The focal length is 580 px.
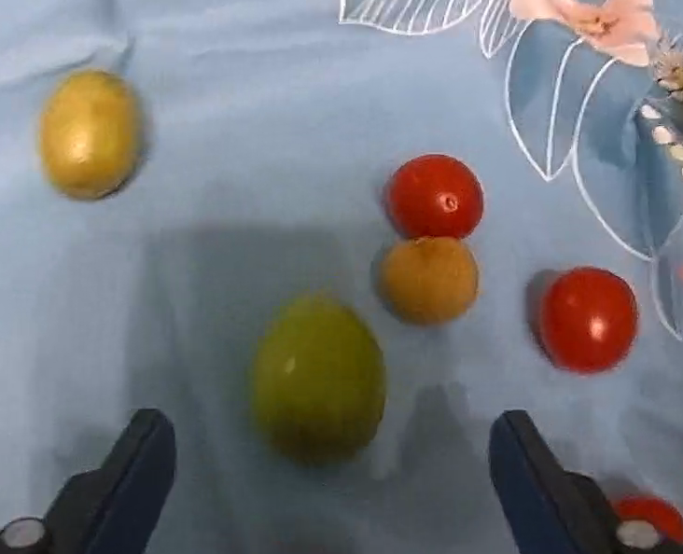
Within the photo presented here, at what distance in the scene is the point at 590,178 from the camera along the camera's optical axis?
0.202 metres

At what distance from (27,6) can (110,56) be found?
0.055 m

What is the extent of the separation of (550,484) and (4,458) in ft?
0.437

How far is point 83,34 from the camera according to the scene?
0.176 meters

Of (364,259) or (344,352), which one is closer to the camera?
(344,352)

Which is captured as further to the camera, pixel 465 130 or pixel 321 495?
pixel 465 130

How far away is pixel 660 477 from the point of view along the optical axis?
0.145 m

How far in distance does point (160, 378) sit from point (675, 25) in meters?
0.348

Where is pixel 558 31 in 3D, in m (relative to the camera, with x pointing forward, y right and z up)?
(0.205, 0.088, 0.100)

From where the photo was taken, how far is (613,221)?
0.194 m

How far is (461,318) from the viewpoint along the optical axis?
0.169 meters

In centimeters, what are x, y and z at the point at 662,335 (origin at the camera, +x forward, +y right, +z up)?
(17.1, 10.8, -2.0)

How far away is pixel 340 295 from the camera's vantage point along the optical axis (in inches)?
6.63

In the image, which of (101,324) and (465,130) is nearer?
(101,324)

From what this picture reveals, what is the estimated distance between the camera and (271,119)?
198 mm

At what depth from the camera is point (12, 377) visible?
141 mm

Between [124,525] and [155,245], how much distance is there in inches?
4.06
